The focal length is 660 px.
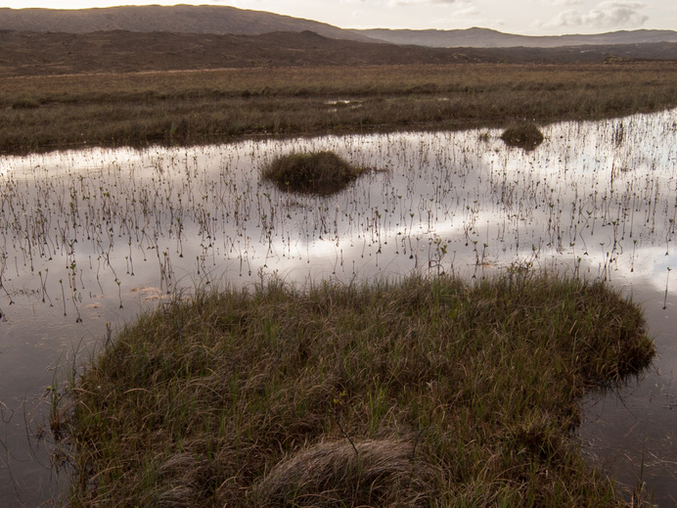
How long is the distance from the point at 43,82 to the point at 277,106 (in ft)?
102

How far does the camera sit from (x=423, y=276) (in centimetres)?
925

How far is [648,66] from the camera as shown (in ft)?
244

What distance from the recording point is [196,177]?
16628 millimetres

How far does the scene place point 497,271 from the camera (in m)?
9.61

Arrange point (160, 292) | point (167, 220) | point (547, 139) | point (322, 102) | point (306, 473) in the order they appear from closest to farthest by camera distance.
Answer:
point (306, 473)
point (160, 292)
point (167, 220)
point (547, 139)
point (322, 102)

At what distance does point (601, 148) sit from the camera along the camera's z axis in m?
20.6

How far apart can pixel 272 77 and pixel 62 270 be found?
153ft

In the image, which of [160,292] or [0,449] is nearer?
[0,449]

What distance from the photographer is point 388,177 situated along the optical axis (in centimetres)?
1665

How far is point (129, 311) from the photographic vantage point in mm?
8526

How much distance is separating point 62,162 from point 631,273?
1549 centimetres

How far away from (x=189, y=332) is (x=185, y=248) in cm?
432

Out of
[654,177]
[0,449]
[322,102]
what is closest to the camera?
[0,449]

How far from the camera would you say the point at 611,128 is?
2447cm

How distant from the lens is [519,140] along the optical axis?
2179 cm

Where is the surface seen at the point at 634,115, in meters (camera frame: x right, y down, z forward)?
(12.11, -5.59, 28.32)

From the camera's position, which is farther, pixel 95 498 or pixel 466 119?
pixel 466 119

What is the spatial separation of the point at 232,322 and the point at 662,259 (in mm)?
7040

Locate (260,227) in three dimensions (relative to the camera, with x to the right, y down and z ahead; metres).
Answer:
(-1.48, -0.46, 12.47)

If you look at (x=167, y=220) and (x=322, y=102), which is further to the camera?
(x=322, y=102)

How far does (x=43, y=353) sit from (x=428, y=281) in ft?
15.8

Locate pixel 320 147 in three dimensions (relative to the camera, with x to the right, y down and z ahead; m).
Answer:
(-0.60, -3.28, 21.15)
